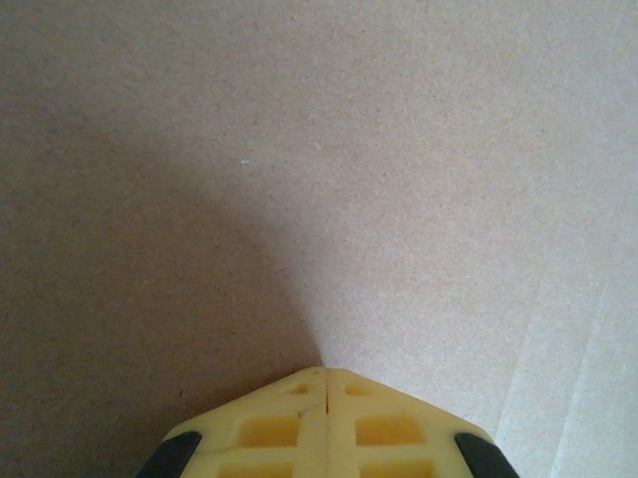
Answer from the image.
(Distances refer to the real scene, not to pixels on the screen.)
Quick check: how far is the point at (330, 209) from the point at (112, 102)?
0.047 m
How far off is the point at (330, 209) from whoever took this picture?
0.091 m
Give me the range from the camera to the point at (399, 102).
0.098 m
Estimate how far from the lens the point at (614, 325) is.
0.185 m
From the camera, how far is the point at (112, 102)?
0.065 m
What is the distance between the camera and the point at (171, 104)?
0.070 m
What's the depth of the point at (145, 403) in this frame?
0.075 m
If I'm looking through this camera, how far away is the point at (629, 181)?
0.173 m
